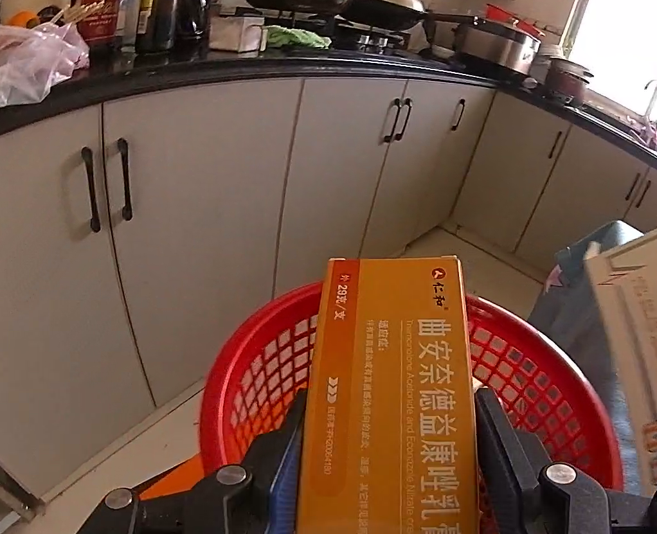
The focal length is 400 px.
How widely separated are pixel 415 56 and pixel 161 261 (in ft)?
3.44

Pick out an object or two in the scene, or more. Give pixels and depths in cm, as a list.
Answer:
- red basket (554, 383): 20.2 cm
- orange box (390, 421): 9.5 cm

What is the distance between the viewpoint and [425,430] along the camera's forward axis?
9.2cm

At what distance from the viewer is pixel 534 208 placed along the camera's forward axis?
1.55 meters

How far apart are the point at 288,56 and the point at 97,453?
912mm

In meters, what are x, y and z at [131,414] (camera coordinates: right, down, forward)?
(-0.455, 0.314, 0.763)

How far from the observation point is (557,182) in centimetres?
143.8

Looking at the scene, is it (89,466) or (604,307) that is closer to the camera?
(604,307)

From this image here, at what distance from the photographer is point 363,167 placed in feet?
3.39

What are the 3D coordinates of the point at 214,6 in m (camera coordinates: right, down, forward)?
(-0.279, -0.579, 0.718)

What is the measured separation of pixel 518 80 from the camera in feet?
4.77

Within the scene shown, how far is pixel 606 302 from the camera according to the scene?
0.447 ft

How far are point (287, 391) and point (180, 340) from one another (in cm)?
64.6

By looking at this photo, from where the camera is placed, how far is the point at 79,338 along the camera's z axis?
1.897 feet

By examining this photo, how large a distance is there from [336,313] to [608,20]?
2377mm

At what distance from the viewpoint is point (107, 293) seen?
0.59m

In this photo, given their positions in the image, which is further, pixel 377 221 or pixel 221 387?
pixel 377 221

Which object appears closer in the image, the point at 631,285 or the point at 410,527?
the point at 410,527
